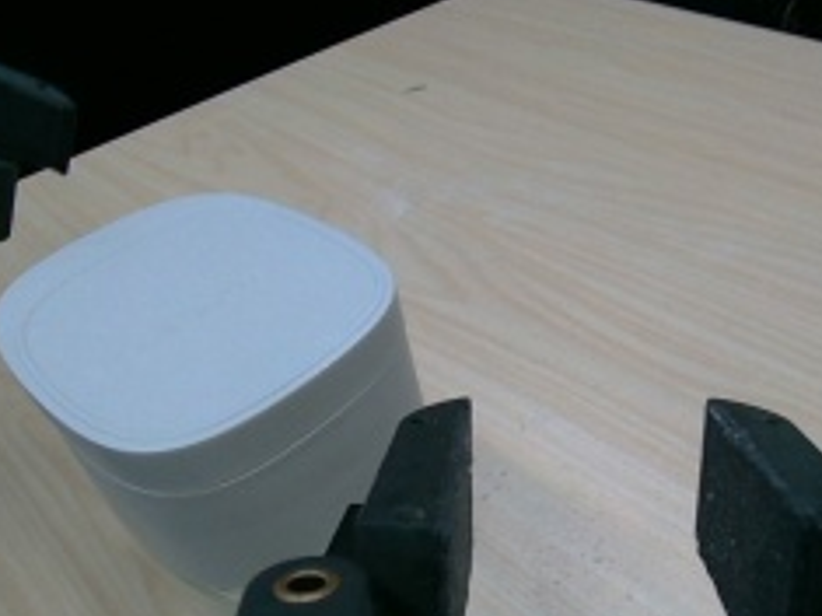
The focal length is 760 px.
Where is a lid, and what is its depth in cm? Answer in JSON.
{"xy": [183, 320], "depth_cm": 16.1}
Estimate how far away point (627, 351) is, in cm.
31.5
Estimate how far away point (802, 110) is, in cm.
45.2
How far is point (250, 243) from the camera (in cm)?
18.0
